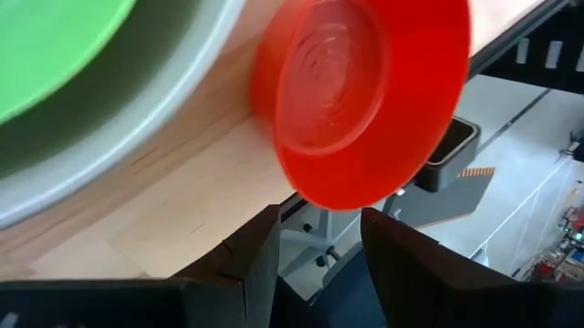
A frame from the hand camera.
If the white bowl at column 66, row 141 slid sideways at a constant speed, which way, left or right, would get it out of the photo sooner? Format: JSON Answer: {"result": "left"}
Which thirds line would the white bowl at column 66, row 141 have to cross the centre of the frame to reach: right or left? Format: JSON Answer: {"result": "right"}
